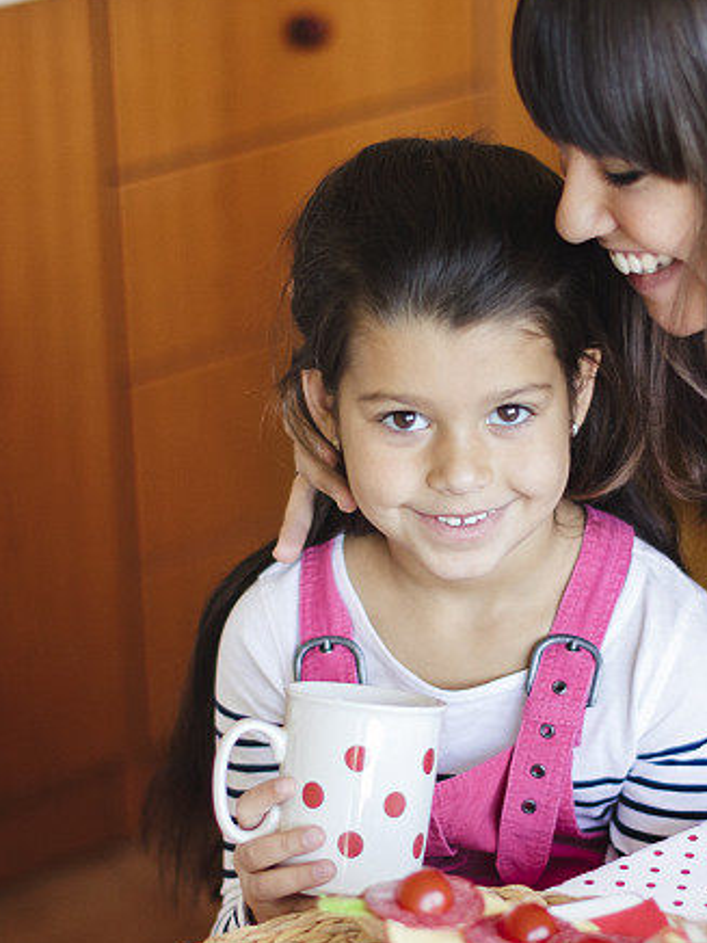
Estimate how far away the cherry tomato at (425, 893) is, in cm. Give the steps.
Edges: (394, 898), (455, 898)
Real size ≈ 2.8 cm
Size in the image = 455 - 394 = 61 px
Focal length ≈ 2320 px
Distance = focal length · real size / size in the image = 2320 · 2.8 / 61 = 106.5 cm
